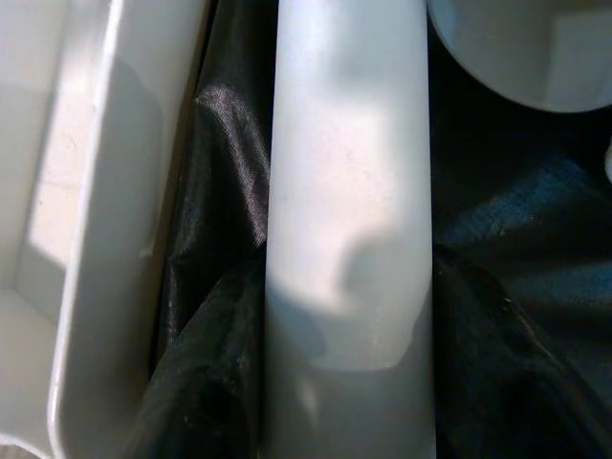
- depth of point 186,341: 6.5 cm
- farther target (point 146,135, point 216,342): point 146,135
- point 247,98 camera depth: 9.7 cm
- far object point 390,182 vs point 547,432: point 390,182
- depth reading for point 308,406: 7.2 cm
